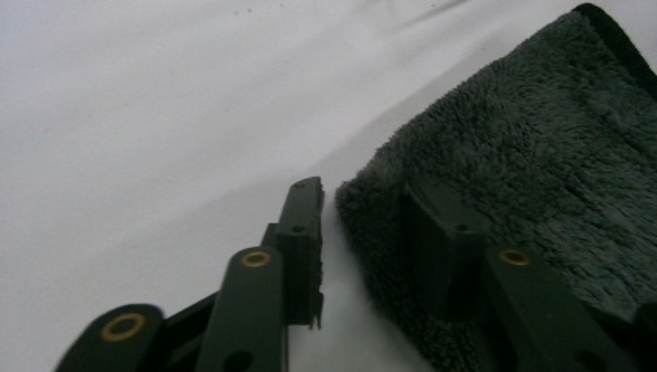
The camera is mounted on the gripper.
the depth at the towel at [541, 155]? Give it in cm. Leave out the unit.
11.2

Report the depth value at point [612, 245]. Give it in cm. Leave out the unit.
10.0

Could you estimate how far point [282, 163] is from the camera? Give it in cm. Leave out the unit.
12.4

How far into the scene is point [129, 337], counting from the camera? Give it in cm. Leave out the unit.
5.3

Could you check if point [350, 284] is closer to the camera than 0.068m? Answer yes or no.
no

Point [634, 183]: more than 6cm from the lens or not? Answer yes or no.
yes

